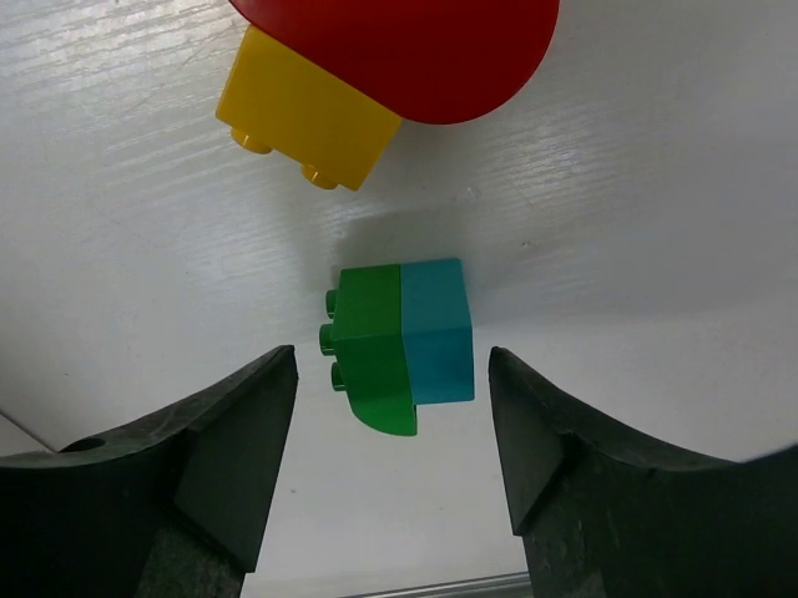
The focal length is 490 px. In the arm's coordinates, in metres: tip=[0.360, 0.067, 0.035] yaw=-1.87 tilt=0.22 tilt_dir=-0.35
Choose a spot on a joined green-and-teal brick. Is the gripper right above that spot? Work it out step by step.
Joined green-and-teal brick: pixel (399, 345)
Where the gripper would land: (390, 358)
Offset right in the image: about 0.003 m
Offset up in the image: about 0.014 m
Image right, in the arm's axes = (cos(yaw), sin(yaw)) = (cos(-1.87), sin(-1.87)) = (-0.295, -0.956)
Image up, in the arm's axes = (-sin(yaw), cos(yaw)) = (0.956, -0.295)
Move = offset right * image right + offset up * image up = 0.003 * (-0.295, -0.956) + 0.014 * (0.956, -0.295) = (0.012, -0.007) m
Goal = tip + move = (0.360, 0.067) + (0.012, -0.007) = (0.372, 0.060) m
Length of the move = sqrt(0.012^2 + (-0.007)^2) = 0.014 m
Lined up (within 0.02 m)? 0.014 < 0.02, so yes
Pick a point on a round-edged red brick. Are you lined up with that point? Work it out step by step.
Round-edged red brick: pixel (399, 50)
Where the gripper would land: (390, 358)
Offset right in the image: about 0.004 m
Offset up in the image: about 0.087 m
Image right, in the arm's axes = (cos(yaw), sin(yaw)) = (cos(-1.87), sin(-1.87)) = (-0.295, -0.956)
Image up, in the arm's axes = (-sin(yaw), cos(yaw)) = (0.956, -0.295)
Move = offset right * image right + offset up * image up = 0.004 * (-0.295, -0.956) + 0.087 * (0.956, -0.295) = (0.082, -0.029) m
Goal = tip + move = (0.360, 0.067) + (0.082, -0.029) = (0.442, 0.038) m
Length of the move = sqrt(0.082^2 + (-0.029)^2) = 0.087 m
Lined up (within 0.02 m)? 0.087 >= 0.02, so no
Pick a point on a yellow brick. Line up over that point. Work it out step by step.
Yellow brick: pixel (306, 116)
Where the gripper would land: (390, 358)
Offset right in the image: about -0.014 m
Offset up in the image: about 0.076 m
Image right, in the arm's axes = (cos(yaw), sin(yaw)) = (cos(-1.87), sin(-1.87)) = (-0.295, -0.956)
Image up, in the arm's axes = (-sin(yaw), cos(yaw)) = (0.956, -0.295)
Move = offset right * image right + offset up * image up = -0.014 * (-0.295, -0.956) + 0.076 * (0.956, -0.295) = (0.077, -0.009) m
Goal = tip + move = (0.360, 0.067) + (0.077, -0.009) = (0.437, 0.058) m
Length of the move = sqrt(0.077^2 + (-0.009)^2) = 0.078 m
Lined up before moving (within 0.02 m)? 0.078 >= 0.02, so no
